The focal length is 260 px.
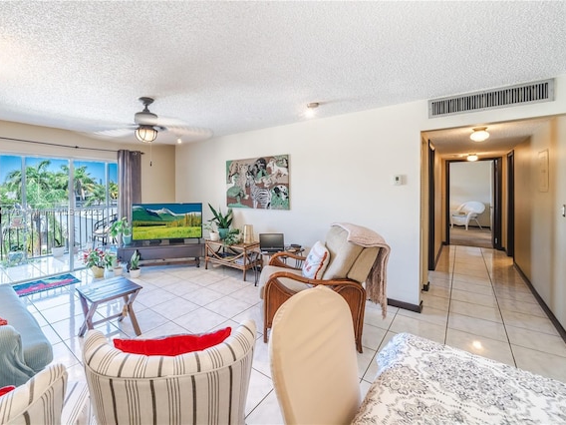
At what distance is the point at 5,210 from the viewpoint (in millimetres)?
3982

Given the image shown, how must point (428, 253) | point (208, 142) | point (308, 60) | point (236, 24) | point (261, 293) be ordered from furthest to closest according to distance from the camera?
1. point (208, 142)
2. point (428, 253)
3. point (261, 293)
4. point (308, 60)
5. point (236, 24)

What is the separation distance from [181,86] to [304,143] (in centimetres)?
182

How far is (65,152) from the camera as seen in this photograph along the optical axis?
4.42 metres

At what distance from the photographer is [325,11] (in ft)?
4.83

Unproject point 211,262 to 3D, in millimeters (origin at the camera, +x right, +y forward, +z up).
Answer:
(-1285, 4717, -914)

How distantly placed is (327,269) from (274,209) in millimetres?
1980

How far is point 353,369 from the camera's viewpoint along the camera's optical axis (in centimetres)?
97

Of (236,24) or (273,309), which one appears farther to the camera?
(273,309)

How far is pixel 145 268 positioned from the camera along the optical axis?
4730 millimetres

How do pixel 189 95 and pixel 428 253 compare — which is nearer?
pixel 189 95

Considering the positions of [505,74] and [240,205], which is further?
[240,205]

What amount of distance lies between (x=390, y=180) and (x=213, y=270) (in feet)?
10.6

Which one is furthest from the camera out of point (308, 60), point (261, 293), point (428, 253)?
point (428, 253)

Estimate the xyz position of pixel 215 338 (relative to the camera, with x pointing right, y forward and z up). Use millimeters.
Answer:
(-271, 1052, -511)

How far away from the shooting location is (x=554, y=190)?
100 inches

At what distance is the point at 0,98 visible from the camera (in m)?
2.90

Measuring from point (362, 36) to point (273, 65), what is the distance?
728 mm

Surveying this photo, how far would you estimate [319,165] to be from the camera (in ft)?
12.0

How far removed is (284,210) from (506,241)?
4925 millimetres

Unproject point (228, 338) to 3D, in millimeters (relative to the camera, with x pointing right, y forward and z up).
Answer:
(-199, 959, -467)

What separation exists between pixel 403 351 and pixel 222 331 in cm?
80

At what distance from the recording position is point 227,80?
7.87 ft
